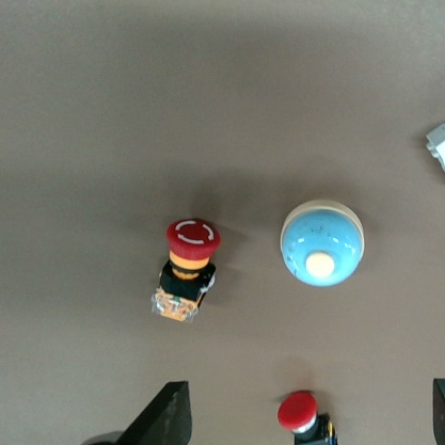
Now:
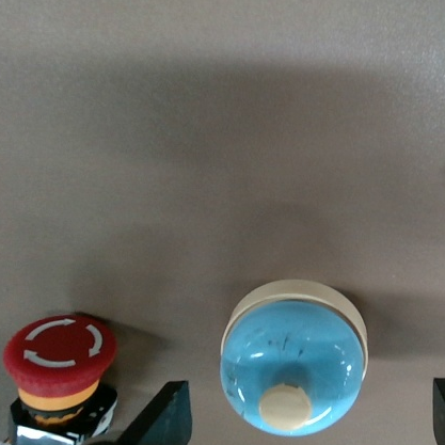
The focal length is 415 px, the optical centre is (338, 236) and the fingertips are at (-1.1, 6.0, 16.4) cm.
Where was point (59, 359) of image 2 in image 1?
[194, 239]
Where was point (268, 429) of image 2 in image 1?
[309, 279]
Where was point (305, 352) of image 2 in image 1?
[331, 236]
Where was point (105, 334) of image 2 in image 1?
[213, 230]
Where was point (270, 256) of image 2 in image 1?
[309, 186]
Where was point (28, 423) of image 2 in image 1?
[173, 276]
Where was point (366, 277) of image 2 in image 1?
[363, 198]
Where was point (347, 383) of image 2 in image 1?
[353, 254]
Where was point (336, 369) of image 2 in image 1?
[347, 246]
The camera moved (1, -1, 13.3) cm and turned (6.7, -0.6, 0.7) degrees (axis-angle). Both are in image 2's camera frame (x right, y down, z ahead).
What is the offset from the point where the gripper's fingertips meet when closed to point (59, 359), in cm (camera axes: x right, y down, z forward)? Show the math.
Same point in image 1: (194, 239)
Lens distortion: small
Without the rotation = (194, 239) rotated by (-6.7, 0.6, -0.7) degrees = (198, 289)
Shift in x = 198 − 59 = 139 px
Pixels from centre = 198 − 338 = -140 px
Depth = (focal length × move right − pixels from centre × move ahead) ÷ shift = (415 × 1 − (-140) × 13.3) ÷ 139 = (415 − (-1862)) ÷ 139 = 2277 ÷ 139 = 16.4 cm
Right of the camera ≈ -11.2 cm
Down from the camera ≈ 4.9 cm
From the fingertips = (right, down, depth) − fingertips = (-11.2, 4.9, 16.4) − (-1.1, 6.0, 16.4) = (-10.1, -1.1, 0.0) cm
Would closing now pinch that exact spot? no
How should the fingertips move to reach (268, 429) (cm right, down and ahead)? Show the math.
Same point in image 1: (309, 279)
Lens distortion: small
Without the rotation = (309, 279) rotated by (-6.7, 0.6, -0.7) degrees = (314, 329)
Shift in y = 329 − 429 = -100 px
Pixels from centre = 329 − 236 = 93 px
Depth = (focal length × move down − pixels from centre × move ahead) ÷ shift = (415 × (-1) − 93 × 13.3) ÷ (-100) = (-415 − 1236.9) ÷ (-100) = -1651.9 ÷ (-100) = 16.5 cm
Right of the camera = (x − centre x) × depth ÷ focal length = (268 − 338) × 16.5 ÷ 415 = -2.8 cm
Down from the camera = (y − centre y) × depth ÷ focal length = (429 − 236) × 16.5 ÷ 415 = 7.7 cm
From the fingertips = (right, down, depth) − fingertips = (-2.8, 7.7, 16.5) − (-1.1, 6.0, 16.4) = (-1.7, 1.7, 0.1) cm
Would closing now pinch that exact spot? no
